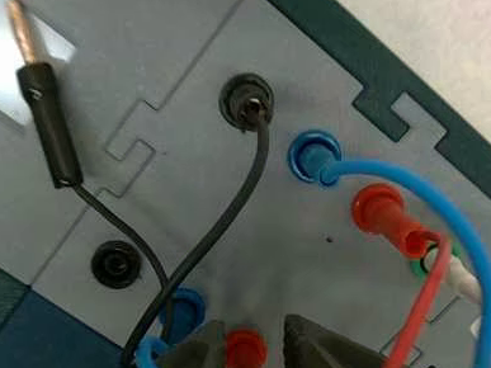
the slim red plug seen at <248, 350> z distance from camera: 15.6cm
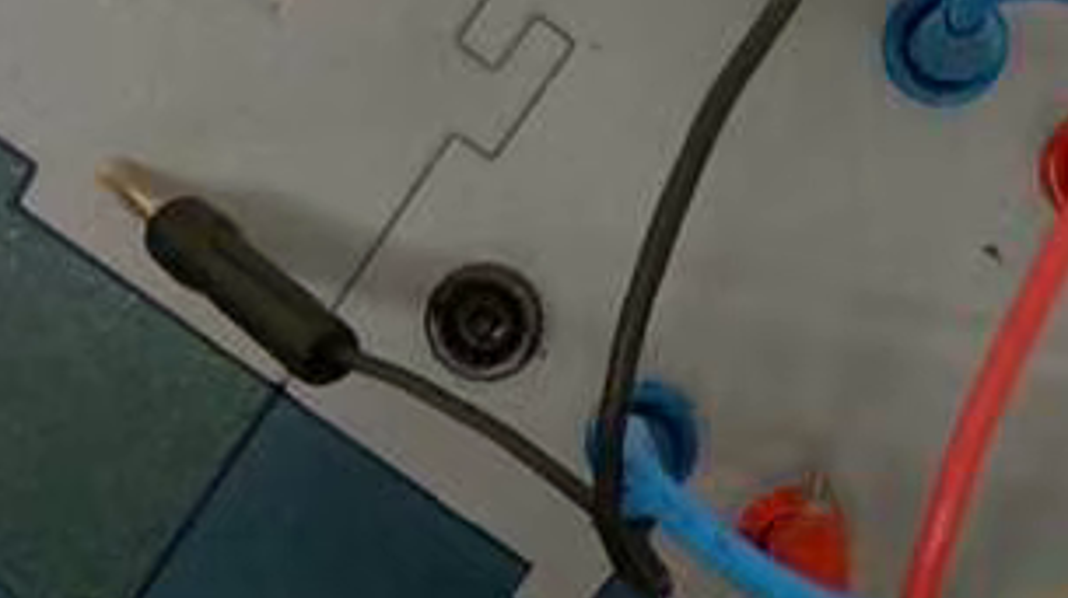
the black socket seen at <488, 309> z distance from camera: 17.5cm
